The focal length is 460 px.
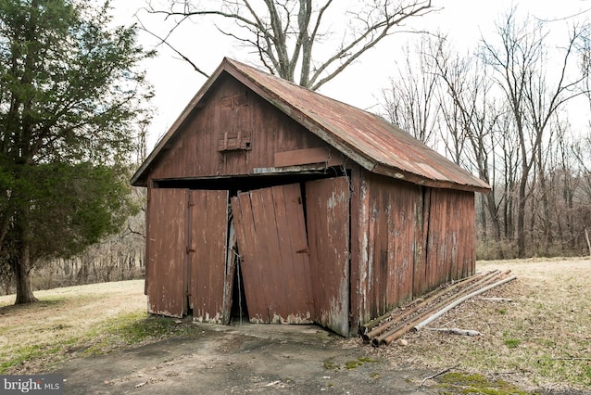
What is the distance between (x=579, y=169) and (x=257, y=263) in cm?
2965

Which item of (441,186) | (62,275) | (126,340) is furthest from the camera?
(62,275)

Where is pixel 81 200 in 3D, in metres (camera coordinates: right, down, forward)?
(-6.39, 0.10, 13.87)

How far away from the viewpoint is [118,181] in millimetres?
15258

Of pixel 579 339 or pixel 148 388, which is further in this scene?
pixel 579 339

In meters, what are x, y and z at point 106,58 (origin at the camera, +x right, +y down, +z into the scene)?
(-5.71, -4.19, 14.03)

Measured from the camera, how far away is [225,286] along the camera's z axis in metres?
7.82

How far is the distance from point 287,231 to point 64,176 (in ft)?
28.9

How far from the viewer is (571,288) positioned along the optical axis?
9.47 m

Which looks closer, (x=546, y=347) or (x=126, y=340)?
(x=546, y=347)

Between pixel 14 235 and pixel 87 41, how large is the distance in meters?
6.31

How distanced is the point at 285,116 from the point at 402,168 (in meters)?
2.06

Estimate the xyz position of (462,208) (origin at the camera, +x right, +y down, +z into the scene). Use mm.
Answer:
(3997, 254, 11078)

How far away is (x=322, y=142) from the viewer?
7055mm

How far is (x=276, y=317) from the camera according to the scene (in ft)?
24.8

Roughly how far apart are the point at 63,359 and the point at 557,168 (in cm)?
3187

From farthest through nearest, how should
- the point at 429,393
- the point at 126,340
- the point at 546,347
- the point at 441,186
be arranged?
the point at 441,186
the point at 126,340
the point at 546,347
the point at 429,393

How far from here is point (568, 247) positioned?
23920 millimetres

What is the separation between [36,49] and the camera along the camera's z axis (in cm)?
1321

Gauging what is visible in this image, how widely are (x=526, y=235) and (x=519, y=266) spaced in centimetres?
1149

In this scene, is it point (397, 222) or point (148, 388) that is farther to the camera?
point (397, 222)

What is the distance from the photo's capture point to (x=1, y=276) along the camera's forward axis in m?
15.7

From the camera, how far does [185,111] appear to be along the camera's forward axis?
8.38 m
